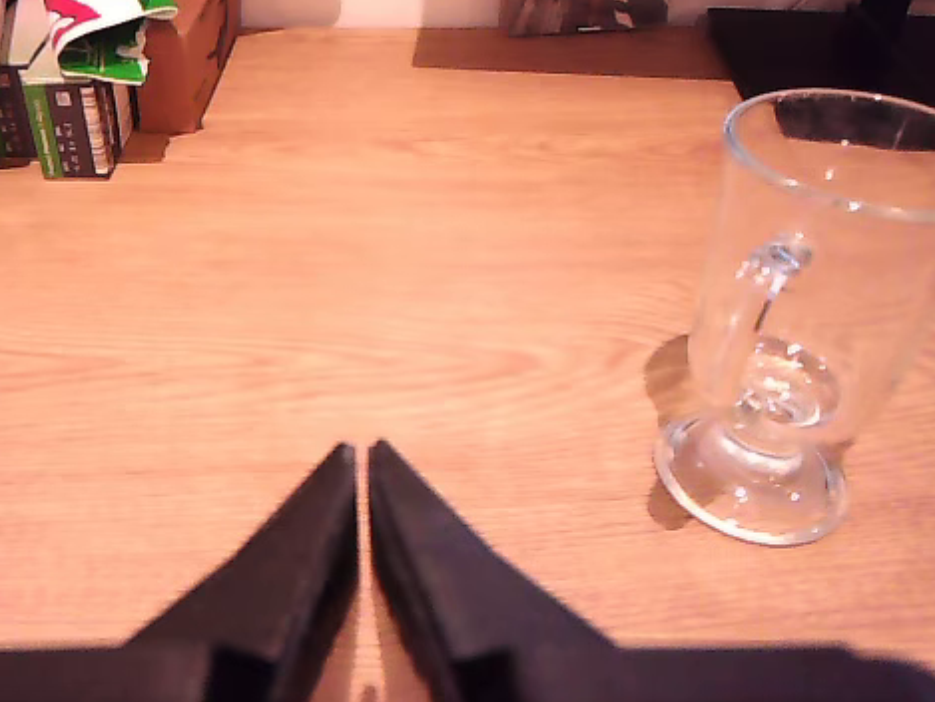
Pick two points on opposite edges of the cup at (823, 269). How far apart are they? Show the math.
True size ≈ 12.7 cm
Endpoints: (764, 544), (862, 92)
Apparent size = sqrt((862 - 764)^2 + (544 - 92)^2) = 463 px
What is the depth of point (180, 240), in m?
0.39
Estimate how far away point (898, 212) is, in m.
0.19
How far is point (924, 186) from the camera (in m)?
0.23
